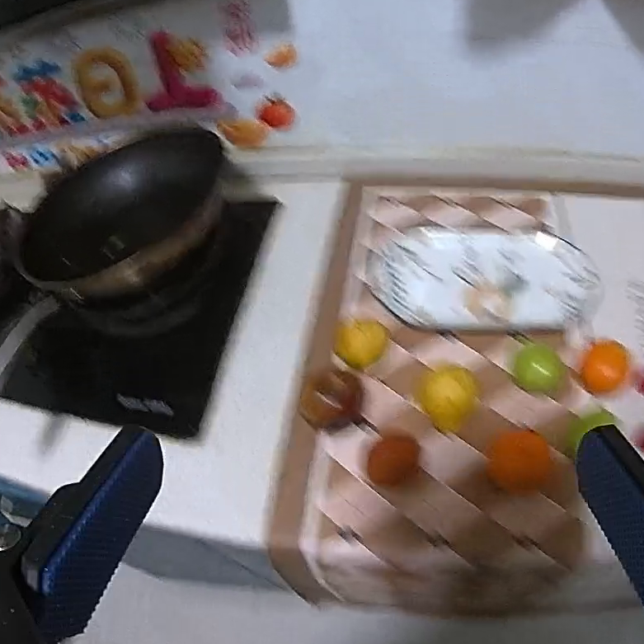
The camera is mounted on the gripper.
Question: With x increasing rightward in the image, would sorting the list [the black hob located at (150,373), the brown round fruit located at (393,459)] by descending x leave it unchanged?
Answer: No.

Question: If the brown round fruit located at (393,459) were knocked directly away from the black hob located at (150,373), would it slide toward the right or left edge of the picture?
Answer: Right.

